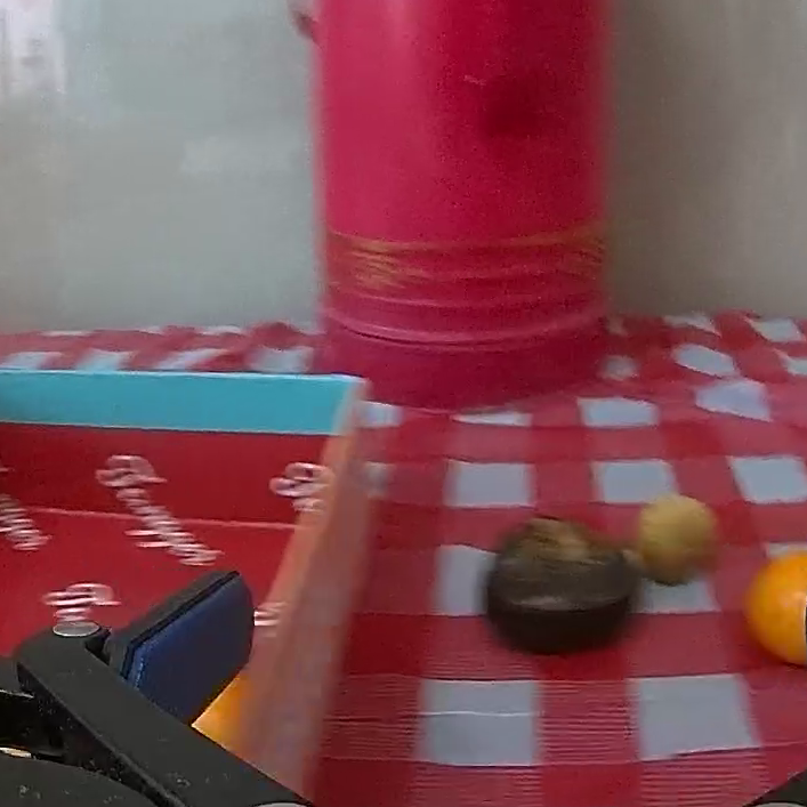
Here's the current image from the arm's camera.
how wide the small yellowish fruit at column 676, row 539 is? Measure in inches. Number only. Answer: 1.0
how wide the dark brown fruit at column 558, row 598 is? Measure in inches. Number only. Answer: 1.7
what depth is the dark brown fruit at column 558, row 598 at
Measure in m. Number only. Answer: 0.228
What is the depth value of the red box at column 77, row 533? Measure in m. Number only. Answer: 0.274
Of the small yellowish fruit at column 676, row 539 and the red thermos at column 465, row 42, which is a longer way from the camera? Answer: red thermos
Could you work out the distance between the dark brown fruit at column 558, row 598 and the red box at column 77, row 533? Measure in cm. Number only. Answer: 17.8
